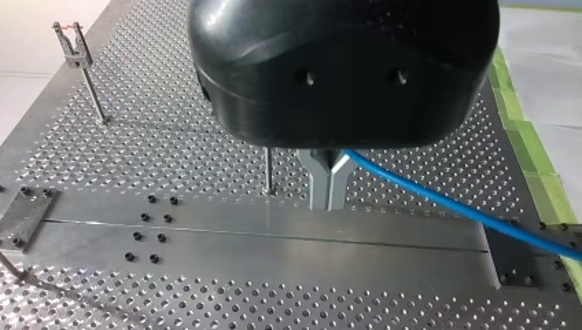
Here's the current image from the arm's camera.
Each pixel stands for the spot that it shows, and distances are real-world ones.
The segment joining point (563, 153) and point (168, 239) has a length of 0.609 m.
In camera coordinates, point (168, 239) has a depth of 0.532 m.
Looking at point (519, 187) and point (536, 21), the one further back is point (536, 21).
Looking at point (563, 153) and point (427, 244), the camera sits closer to point (427, 244).
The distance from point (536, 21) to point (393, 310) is 0.820 m.
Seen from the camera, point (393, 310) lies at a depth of 0.477 m.
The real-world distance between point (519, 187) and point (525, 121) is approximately 0.159 m.
